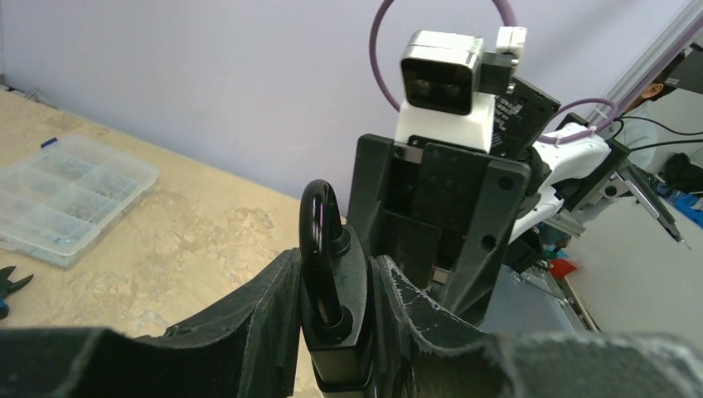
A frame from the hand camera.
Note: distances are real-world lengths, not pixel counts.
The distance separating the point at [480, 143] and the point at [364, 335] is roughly 5 inches.
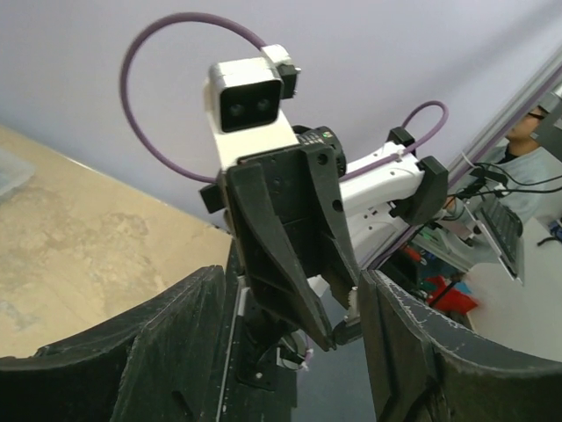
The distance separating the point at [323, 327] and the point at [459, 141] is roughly 27 inches.
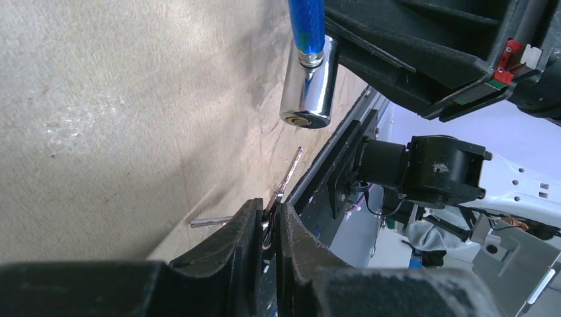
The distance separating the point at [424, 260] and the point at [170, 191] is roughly 122 inches.
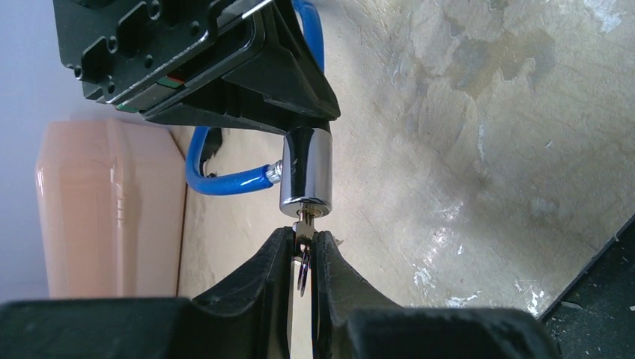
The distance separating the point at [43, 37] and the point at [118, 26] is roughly 25 inches.
